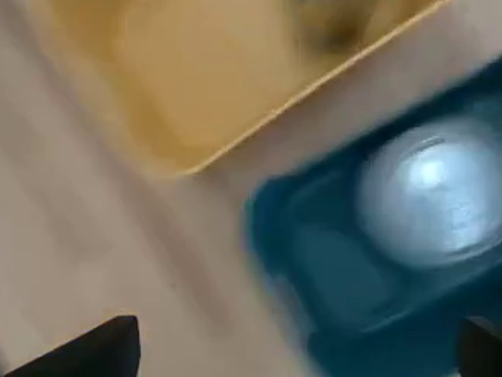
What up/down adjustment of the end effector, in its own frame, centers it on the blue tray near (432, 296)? 96 millimetres down
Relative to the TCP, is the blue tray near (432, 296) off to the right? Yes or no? yes
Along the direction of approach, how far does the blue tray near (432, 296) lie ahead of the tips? approximately 208 millimetres
